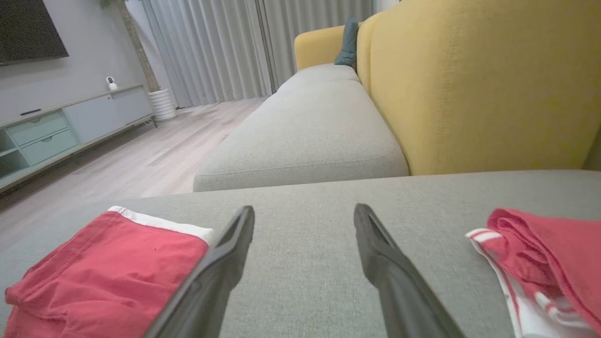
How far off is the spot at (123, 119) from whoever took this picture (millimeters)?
2546 millimeters
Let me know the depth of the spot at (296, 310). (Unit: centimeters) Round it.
20 centimeters
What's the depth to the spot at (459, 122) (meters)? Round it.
0.45 meters
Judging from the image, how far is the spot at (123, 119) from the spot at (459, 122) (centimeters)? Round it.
299 centimeters
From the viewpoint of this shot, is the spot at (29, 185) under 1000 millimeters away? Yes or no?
No
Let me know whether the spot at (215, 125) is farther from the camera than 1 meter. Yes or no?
Yes
